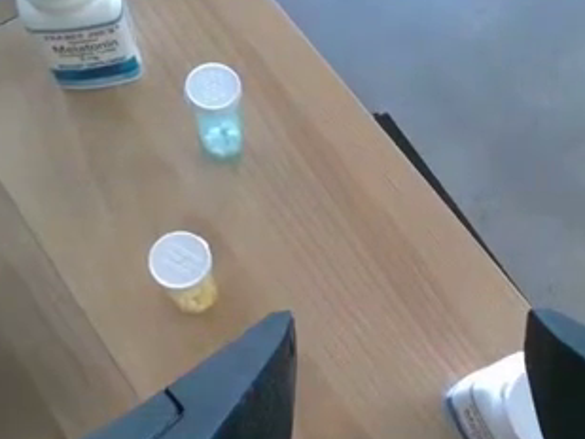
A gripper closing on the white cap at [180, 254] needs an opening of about 3 cm.
